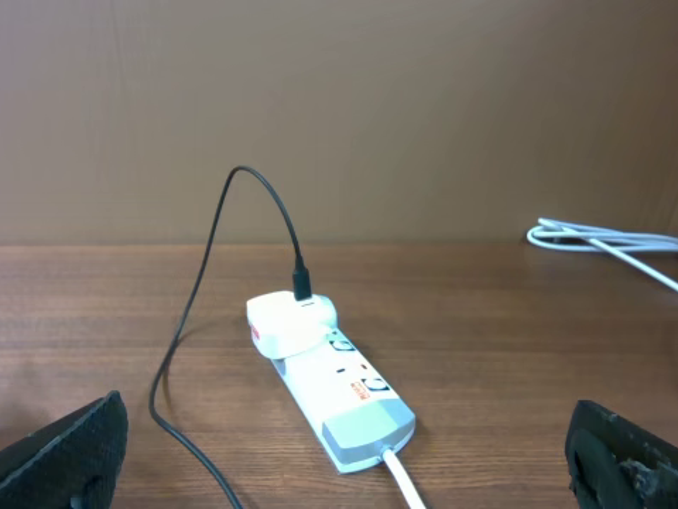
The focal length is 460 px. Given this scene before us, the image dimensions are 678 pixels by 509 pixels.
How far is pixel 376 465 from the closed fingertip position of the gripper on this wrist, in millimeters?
242

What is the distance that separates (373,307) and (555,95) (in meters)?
0.371

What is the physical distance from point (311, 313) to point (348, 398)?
0.076m

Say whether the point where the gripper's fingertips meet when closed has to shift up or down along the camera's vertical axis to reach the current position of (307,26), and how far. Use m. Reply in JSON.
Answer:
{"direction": "up", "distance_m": 0.304}

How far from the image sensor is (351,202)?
0.638 m

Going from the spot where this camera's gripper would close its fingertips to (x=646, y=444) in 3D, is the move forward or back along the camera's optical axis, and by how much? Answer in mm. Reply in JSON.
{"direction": "back", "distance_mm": 23}

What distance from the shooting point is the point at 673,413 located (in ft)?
1.175

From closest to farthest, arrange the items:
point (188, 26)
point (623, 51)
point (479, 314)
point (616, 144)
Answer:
point (479, 314)
point (188, 26)
point (623, 51)
point (616, 144)

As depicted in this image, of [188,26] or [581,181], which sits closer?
[188,26]

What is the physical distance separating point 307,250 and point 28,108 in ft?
1.265

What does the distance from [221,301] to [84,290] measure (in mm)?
160

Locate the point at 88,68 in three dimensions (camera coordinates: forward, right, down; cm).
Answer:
(54.8, -29.9, -22.2)

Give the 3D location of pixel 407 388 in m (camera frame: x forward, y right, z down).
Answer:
(0.381, 0.057, 0.111)

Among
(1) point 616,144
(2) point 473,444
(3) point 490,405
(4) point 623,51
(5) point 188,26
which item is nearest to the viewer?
(2) point 473,444

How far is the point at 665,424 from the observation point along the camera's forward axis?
0.347 metres

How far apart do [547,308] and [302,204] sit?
33.7 cm

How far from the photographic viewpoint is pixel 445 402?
1.200ft

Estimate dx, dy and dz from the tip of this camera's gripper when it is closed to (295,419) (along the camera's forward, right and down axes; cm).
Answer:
(25.3, -3.4, 9.0)

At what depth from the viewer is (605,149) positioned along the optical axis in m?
0.622

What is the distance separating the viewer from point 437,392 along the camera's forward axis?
37.6cm

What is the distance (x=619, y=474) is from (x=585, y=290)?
0.522m

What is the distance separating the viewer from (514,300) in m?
0.517

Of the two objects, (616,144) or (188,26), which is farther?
(616,144)

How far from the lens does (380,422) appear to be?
1.030 feet

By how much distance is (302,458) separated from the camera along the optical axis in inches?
12.42

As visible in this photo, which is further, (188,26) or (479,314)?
(188,26)

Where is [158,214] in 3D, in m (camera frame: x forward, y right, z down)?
(0.632, -0.246, -0.055)
